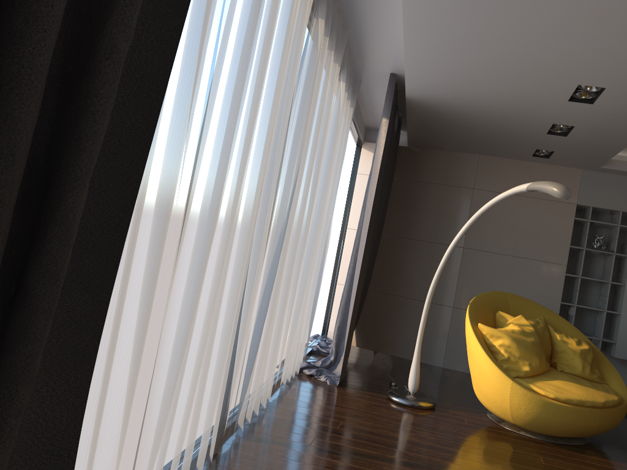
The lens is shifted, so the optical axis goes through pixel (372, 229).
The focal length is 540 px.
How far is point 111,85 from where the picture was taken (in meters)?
0.90

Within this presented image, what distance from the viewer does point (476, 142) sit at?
18.9ft

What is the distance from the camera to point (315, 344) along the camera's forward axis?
19.3 ft

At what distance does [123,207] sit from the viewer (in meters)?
1.07

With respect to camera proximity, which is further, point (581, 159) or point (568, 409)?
point (581, 159)

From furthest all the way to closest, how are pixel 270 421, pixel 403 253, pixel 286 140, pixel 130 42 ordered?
pixel 403 253 > pixel 270 421 > pixel 286 140 > pixel 130 42

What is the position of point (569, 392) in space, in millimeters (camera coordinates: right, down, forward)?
(1412, 1173, 3876)

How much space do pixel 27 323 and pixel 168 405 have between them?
3.67ft

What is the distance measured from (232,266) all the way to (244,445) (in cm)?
109

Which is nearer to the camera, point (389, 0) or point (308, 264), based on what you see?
point (389, 0)

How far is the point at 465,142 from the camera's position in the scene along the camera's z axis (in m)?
5.82

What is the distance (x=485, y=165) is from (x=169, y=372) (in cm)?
500

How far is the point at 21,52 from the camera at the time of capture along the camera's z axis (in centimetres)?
74

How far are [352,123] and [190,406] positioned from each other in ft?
13.5

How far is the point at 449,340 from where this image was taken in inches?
243

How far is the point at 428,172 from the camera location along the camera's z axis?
644 centimetres

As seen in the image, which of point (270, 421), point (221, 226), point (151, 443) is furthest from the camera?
point (270, 421)

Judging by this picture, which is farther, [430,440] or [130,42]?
[430,440]

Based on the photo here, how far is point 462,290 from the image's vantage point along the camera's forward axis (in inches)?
244

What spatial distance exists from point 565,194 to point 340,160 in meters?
2.19

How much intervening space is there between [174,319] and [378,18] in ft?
8.46

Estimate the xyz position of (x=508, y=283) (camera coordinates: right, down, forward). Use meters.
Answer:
(1.54, 0.61, 6.11)

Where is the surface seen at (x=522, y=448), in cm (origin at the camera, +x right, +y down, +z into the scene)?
(102, 149, 366)
